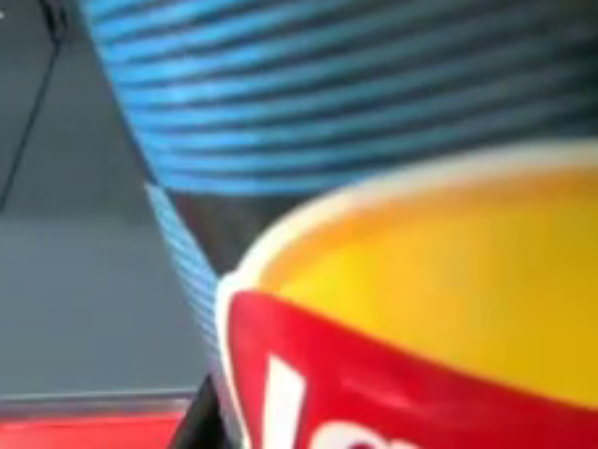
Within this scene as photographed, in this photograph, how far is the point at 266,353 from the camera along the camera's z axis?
0.189 feet

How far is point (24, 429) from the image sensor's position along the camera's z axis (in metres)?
0.388

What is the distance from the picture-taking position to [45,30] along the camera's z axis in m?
0.605

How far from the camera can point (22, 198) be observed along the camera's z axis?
49.1 cm

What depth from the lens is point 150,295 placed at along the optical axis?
0.433 metres
